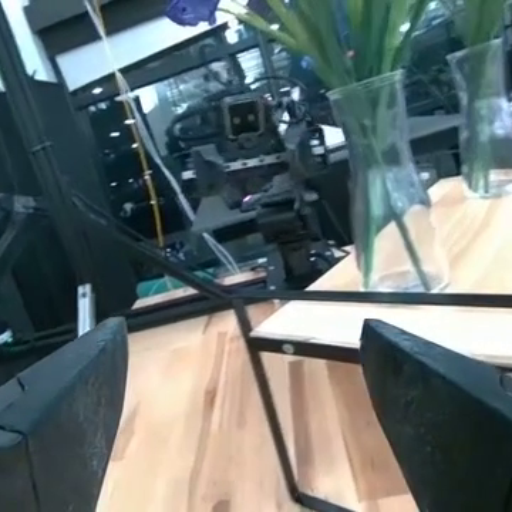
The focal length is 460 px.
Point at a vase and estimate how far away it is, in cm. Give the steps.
Pixel: (403, 263)
Edge pixels: (351, 194), (419, 180)
Size in the image = sqrt((419 - 351)^2 + (194 - 180)^2) = 69 px
Physical size: about 4.3 cm
Distance from the camera = focal length * physical size / size in the image = 460 * 4.3 / 69 = 28.7 cm
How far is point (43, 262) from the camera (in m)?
2.846
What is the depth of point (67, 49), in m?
3.358
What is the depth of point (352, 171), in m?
0.302
